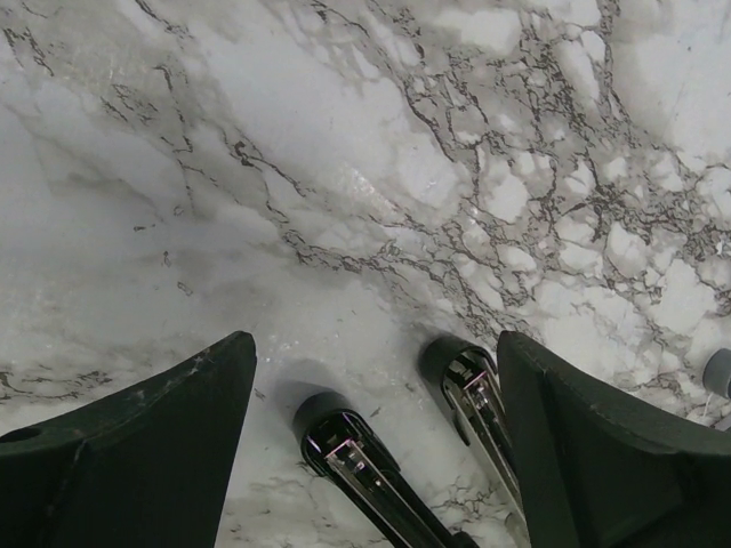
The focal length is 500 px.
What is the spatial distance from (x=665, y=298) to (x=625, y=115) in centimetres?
11.8

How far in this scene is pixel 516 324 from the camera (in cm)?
24.8

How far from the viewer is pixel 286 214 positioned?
19.2cm

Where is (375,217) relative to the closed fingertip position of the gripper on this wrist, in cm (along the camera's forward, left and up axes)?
(5.6, 0.0, 4.4)

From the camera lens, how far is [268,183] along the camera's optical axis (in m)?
0.19

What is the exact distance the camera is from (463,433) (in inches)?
9.47

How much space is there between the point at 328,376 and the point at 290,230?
0.07 m

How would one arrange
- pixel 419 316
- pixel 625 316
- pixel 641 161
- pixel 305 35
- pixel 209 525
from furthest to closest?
pixel 625 316 > pixel 641 161 > pixel 419 316 > pixel 305 35 > pixel 209 525

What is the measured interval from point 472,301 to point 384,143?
3.41 inches

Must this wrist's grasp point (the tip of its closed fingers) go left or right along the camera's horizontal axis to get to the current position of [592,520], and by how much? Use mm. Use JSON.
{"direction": "right", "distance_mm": 33}

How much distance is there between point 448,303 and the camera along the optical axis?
0.23 m

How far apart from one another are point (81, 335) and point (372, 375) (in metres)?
0.12

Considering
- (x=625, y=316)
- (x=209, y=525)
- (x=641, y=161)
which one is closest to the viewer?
(x=209, y=525)

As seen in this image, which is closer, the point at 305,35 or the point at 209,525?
the point at 209,525

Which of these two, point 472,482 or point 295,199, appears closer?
point 295,199

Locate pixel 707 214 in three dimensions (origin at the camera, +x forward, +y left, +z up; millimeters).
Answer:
(282, -207, 36)

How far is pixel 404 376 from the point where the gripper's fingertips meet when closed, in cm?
8.8

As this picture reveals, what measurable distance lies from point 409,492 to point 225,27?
0.20 meters

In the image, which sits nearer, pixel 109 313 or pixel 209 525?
pixel 209 525

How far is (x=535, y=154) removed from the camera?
22.6cm

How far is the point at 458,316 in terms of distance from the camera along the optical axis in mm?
233

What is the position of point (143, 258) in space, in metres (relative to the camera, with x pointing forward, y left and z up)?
(0.178, 0.077, 0.005)

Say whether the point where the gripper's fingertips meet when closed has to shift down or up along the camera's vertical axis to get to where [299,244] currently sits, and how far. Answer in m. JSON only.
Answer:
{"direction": "up", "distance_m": 0.032}

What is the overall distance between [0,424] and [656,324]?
32.4cm

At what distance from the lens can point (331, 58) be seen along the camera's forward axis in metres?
0.18

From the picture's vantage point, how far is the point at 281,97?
180 mm

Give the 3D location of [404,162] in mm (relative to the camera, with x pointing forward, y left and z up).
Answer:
(204, -17, 46)
